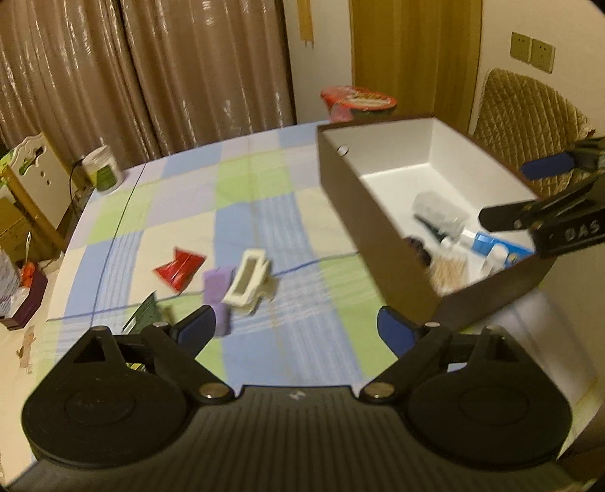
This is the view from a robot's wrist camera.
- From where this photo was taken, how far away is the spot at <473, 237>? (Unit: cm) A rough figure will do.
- Approx. 35 centimetres.
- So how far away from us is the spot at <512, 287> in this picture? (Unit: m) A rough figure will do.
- Approx. 0.24 metres.
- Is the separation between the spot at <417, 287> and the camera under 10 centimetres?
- No.
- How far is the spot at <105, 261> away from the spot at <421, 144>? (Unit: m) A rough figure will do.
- Approx. 0.63 metres.
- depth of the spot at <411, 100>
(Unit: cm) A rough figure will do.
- Approx. 75 centimetres.
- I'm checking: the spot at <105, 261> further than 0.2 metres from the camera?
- Yes.
